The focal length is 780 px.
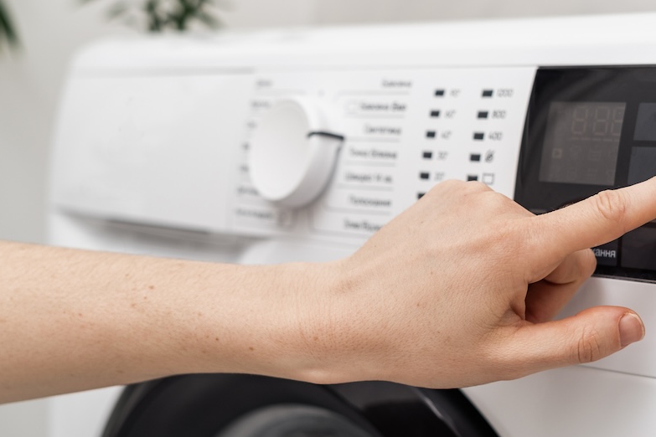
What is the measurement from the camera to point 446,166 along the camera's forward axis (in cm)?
40

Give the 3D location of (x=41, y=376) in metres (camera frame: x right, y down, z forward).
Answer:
(-0.16, 0.09, 0.44)

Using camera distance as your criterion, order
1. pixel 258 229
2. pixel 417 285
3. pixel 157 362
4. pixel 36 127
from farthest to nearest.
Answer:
pixel 36 127 → pixel 258 229 → pixel 157 362 → pixel 417 285

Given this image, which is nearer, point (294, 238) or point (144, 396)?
point (294, 238)

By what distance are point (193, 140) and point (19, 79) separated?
0.70 metres

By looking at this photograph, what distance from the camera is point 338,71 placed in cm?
47

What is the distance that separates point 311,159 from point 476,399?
0.16 meters

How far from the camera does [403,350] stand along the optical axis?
1.12ft

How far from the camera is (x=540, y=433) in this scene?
37 centimetres

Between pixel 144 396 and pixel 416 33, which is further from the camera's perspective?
pixel 144 396

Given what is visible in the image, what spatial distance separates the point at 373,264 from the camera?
1.15 feet

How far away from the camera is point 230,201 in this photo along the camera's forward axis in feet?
1.68

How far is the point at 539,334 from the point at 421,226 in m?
0.07

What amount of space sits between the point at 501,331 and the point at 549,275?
4cm

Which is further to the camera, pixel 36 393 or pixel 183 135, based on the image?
pixel 183 135

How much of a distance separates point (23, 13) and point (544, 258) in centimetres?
100

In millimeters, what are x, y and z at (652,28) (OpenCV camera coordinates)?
(149, -88, 353)

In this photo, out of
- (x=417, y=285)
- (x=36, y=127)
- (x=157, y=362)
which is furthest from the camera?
(x=36, y=127)

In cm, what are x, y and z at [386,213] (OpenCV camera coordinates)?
(3, 0, 42)

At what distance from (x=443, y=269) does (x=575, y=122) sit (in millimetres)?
100

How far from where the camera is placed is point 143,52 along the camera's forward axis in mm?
603

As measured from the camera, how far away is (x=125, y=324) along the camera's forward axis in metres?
0.41

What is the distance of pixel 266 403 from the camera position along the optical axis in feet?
1.70
